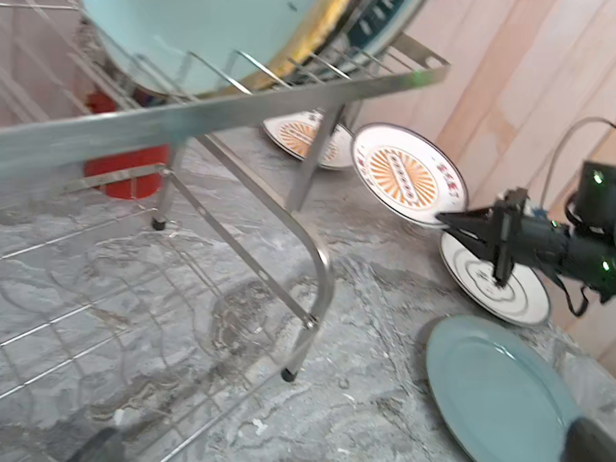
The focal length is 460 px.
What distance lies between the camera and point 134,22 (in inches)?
10.23

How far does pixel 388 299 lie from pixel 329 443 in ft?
0.72

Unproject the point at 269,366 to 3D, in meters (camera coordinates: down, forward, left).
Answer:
(0.127, 0.489, 0.037)

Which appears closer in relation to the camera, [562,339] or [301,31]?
[301,31]

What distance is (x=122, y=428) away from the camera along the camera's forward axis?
40.2 centimetres

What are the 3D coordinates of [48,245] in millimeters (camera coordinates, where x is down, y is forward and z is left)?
(12, 498, 263)

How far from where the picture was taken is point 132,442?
1.301 feet

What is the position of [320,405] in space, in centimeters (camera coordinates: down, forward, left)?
(16.1, 47.9, -1.5)

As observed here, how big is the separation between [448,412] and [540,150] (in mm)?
483

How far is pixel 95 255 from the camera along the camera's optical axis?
509 mm

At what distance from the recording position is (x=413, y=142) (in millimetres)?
673

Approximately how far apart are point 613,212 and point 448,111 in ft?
1.55

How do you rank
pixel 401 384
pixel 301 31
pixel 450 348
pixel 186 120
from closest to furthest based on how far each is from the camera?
1. pixel 186 120
2. pixel 301 31
3. pixel 401 384
4. pixel 450 348

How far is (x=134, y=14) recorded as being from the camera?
26.0cm

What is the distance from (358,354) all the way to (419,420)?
0.300 ft

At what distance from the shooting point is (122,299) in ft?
1.59

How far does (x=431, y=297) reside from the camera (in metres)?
0.66

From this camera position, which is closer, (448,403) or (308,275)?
(448,403)

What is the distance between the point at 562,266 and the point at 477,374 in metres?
0.17

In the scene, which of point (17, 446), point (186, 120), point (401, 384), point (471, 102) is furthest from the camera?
point (471, 102)

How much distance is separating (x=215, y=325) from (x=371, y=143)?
1.055 ft

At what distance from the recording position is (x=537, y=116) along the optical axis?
2.488 ft
